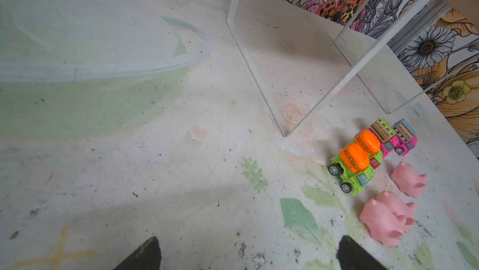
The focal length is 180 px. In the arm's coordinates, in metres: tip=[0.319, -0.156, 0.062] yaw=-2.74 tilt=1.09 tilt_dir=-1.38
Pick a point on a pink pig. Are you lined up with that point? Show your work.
Pink pig: pixel (411, 182)
Spot straight below the gripper: (223, 257)
Offset right in the picture ≈ 0.256 m
Offset up in the picture ≈ 0.087 m
Picture right, in the arm's axes = (cos(yaw), sin(yaw)) = (cos(-2.74), sin(-2.74)) = (-0.920, -0.391)
Picture up, in the arm's axes = (-sin(yaw), cos(yaw)) = (0.391, -0.920)
Move = offset right × picture right + offset up × picture up = 0.256 × (-0.920, -0.391) + 0.087 × (0.391, -0.920) = (-0.202, -0.180) m
Target = tip + move = (0.319, -0.156) + (-0.202, -0.180) = (0.117, -0.336) m
Length of the move = √((-0.202)² + (-0.180)²) = 0.271 m
Lined up (within 0.02 m)? 0.271 ≥ 0.02, so no
